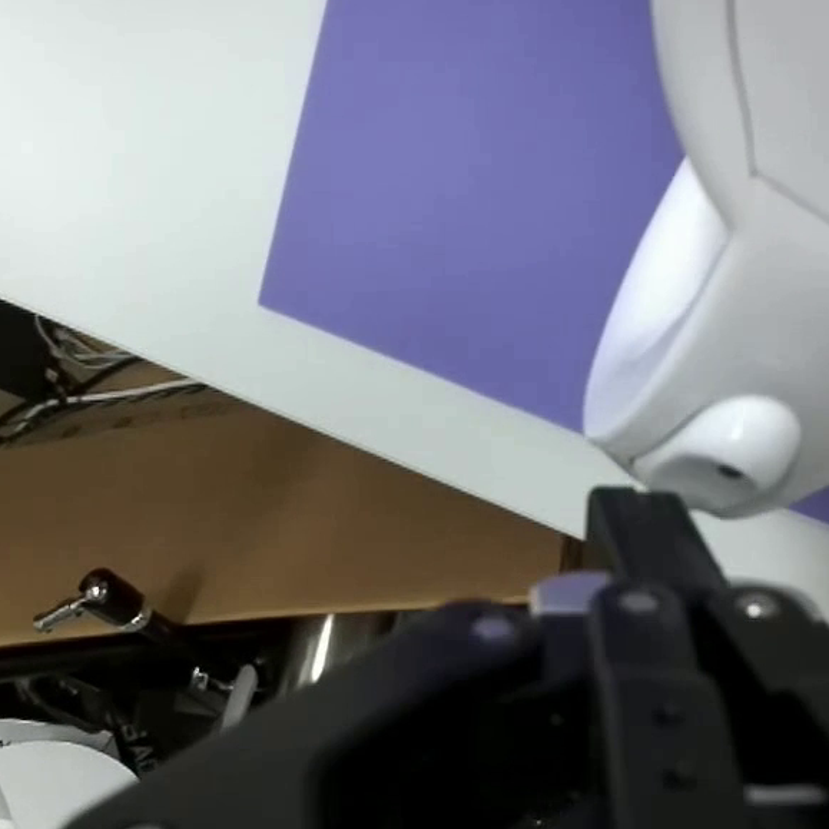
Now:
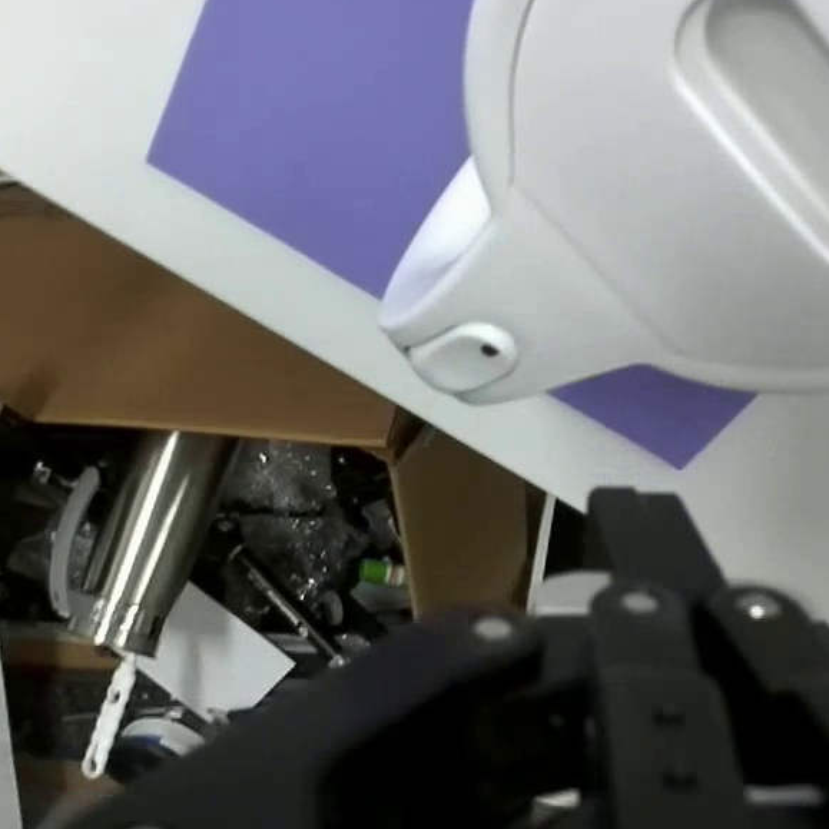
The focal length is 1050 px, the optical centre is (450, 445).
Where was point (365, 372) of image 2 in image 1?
[541, 513]
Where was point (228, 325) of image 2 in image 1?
[372, 496]
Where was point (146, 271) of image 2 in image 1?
[284, 454]
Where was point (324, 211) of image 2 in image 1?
[467, 325]
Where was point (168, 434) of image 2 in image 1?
[322, 619]
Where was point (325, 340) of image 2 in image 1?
[487, 477]
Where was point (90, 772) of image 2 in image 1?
out of view
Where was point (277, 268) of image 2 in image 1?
[421, 402]
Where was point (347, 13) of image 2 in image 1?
[465, 91]
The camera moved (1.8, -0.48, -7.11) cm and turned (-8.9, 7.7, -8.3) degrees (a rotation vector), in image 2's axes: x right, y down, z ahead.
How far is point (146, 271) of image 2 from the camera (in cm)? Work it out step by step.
Same point in image 1: (284, 454)
Lens distortion: small
With the camera's turn undone = (284, 454) rotated by (8.9, -7.7, 8.3) degrees = (145, 252)
Shift in y = 252 − 271 = -19 px
Pixels from centre = 252 − 445 = -193 px
Depth = (focal length × move down − pixels from centre × move ahead) ÷ shift = (1050 × (-0.48) − (-193) × (-7.11)) ÷ (-19) = (-504 − 1372.23) ÷ (-19) = -1876.23 ÷ (-19) = 98.7 cm
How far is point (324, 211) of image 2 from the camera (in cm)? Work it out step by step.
Same point in image 1: (467, 325)
Lens distortion: small
With the camera's turn undone = (467, 325) rotated by (8.9, -7.7, 8.3) degrees = (354, 148)
Shift in y = 148 − 211 = -63 px
Pixels from centre = 148 − 445 = -297 px
Depth = (focal length × move down − pixels from centre × move ahead) ÷ shift = (1050 × (-0.48) − (-297) × (-7.11)) ÷ (-63) = (-504 − 2111.67) ÷ (-63) = -2615.67 ÷ (-63) = 41.5 cm
